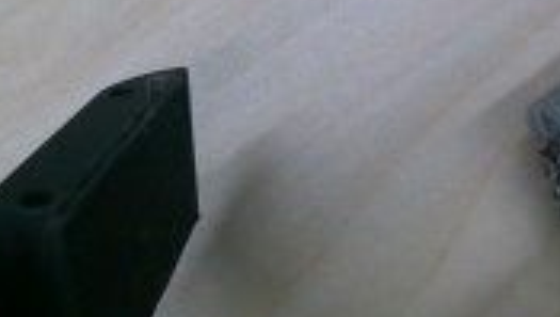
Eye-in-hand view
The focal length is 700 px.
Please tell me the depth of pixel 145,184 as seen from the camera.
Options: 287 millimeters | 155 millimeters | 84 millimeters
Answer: 84 millimeters
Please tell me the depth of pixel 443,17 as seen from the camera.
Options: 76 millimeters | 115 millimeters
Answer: 115 millimeters
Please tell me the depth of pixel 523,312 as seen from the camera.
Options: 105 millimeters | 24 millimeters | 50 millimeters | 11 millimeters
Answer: 105 millimeters
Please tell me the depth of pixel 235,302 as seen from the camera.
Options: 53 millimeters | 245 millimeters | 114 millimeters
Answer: 114 millimeters
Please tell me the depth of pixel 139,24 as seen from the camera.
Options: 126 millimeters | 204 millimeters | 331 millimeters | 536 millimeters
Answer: 126 millimeters
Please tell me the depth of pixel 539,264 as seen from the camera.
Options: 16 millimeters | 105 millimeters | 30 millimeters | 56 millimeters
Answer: 105 millimeters
